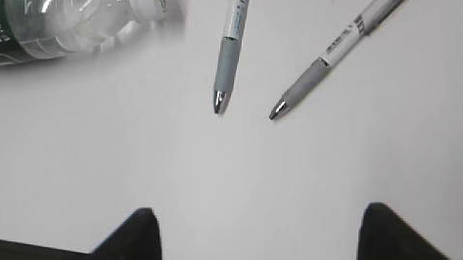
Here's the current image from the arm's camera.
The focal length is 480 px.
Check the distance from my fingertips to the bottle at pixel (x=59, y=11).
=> About 26.5 centimeters.
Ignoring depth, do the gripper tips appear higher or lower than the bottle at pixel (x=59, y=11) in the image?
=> Lower.
